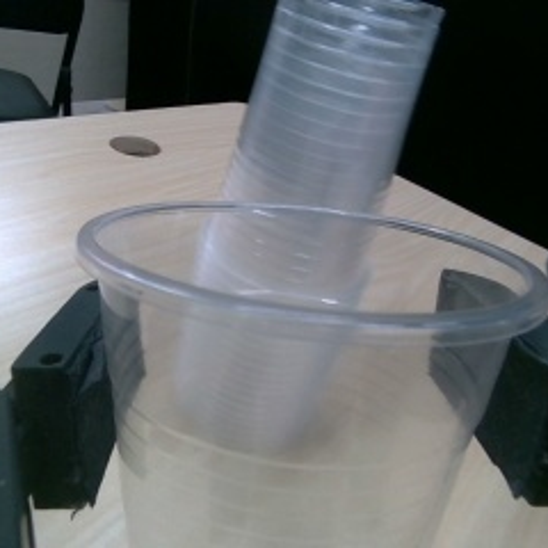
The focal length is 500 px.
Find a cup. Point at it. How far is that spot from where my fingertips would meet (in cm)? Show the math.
Where the fingertips would meet: at (285, 302), depth ~ 11.2 cm
Cup: at (291, 448), depth ~ 6.3 cm
Forward = object depth - fingertip depth = 6.3 - 11.2 = -4.9 cm
Right of the fingertips ~ -0.4 cm
Down from the fingertips ~ 1.6 cm
Distance = sqrt(forward**2 + right**2 + down**2) = sqrt((-4.9)**2 + (-0.4)**2 + 1.6**2) = 5.2 cm
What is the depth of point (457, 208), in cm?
53.0
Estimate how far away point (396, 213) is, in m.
0.486
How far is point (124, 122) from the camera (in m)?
0.526
